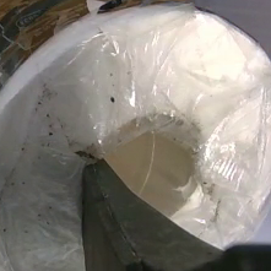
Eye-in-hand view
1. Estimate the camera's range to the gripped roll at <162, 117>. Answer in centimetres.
14.3
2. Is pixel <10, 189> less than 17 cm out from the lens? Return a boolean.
True
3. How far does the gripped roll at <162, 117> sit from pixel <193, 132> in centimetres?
1.3
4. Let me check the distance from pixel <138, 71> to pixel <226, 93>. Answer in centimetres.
3.2
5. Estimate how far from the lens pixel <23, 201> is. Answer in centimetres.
13.2
